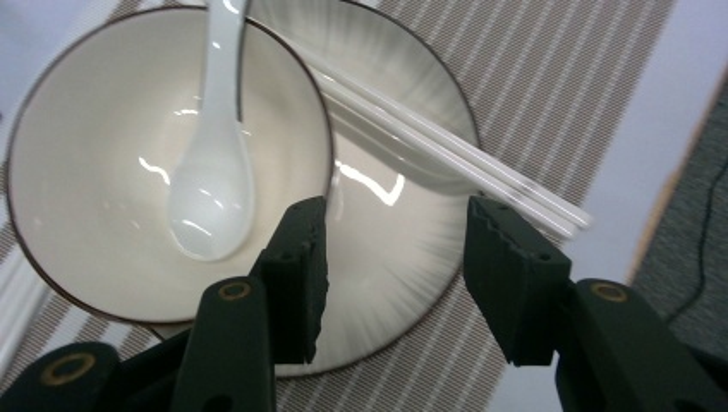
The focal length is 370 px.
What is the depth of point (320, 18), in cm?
19.0
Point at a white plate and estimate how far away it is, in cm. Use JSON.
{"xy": [395, 217], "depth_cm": 18.9}
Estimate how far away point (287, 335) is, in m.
0.076
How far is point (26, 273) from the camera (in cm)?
19.1
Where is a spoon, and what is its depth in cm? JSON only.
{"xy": [210, 201], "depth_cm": 17.7}
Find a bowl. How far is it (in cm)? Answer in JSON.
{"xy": [107, 121], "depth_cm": 15.7}
